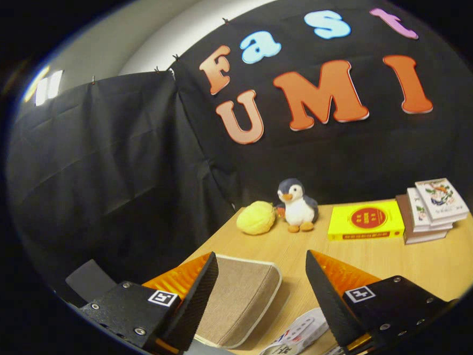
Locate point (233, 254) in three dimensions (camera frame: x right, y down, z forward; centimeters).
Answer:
(-1.9, 34.1, 62.2)

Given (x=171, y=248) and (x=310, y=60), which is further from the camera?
(x=171, y=248)

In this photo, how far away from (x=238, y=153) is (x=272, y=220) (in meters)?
0.555

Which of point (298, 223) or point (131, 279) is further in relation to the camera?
point (131, 279)

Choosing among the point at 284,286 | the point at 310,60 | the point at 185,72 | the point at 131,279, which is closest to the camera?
the point at 284,286

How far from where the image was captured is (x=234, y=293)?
0.865ft

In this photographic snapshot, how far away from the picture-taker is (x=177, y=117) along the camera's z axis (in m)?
1.193

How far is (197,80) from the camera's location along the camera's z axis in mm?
1029

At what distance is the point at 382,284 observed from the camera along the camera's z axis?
0.052 m

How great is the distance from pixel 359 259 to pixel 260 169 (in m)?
0.754

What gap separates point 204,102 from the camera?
1071 millimetres

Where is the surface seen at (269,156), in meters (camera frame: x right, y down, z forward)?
(0.174, -0.129, 0.925)

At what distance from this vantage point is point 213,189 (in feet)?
4.067

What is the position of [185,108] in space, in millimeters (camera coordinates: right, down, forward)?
(-405, -603, 1217)

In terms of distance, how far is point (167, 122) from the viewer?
1.149 m

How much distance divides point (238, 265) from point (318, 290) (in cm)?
28.1

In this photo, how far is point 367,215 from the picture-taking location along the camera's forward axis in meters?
0.473

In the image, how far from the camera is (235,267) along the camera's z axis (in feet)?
1.093

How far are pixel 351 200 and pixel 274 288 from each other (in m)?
0.636

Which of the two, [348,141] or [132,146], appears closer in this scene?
[348,141]

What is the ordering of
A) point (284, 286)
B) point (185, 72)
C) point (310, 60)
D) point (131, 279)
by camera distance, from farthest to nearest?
1. point (185, 72)
2. point (131, 279)
3. point (310, 60)
4. point (284, 286)

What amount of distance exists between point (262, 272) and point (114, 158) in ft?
3.479

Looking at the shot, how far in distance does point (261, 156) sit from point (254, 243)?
542mm
